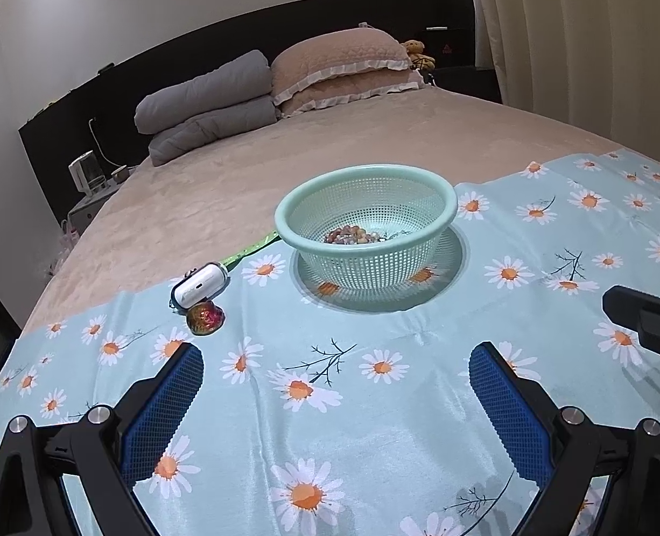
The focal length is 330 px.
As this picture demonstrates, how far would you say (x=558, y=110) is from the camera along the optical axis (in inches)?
46.34

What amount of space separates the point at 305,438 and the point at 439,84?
179.8cm

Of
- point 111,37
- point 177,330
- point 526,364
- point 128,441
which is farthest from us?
point 111,37

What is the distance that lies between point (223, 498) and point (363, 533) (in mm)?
108

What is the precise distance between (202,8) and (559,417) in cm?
206.3

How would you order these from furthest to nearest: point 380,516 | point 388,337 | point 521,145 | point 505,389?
1. point 521,145
2. point 388,337
3. point 380,516
4. point 505,389

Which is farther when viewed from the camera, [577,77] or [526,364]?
[577,77]

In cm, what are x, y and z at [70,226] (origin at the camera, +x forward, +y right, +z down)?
(152.9, -155.3, -22.4)

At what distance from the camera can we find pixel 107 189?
1428 millimetres

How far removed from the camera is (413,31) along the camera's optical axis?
1533 millimetres

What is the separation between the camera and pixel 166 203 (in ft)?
2.588

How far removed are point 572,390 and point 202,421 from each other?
322mm

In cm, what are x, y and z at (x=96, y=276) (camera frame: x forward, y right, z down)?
(56.0, -47.9, 2.4)

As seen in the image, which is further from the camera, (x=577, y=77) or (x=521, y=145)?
(x=577, y=77)

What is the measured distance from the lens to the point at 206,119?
124.6 centimetres

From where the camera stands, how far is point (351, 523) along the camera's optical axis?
18.0 cm

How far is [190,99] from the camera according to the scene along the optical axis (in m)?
1.183

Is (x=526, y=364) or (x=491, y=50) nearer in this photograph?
(x=526, y=364)

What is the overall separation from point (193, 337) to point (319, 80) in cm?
131.2

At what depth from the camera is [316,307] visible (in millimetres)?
361

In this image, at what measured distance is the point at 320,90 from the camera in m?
1.337

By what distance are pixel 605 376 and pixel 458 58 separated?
206.1 centimetres

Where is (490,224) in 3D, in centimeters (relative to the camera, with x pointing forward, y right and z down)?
(40.9, 21.7, -5.7)
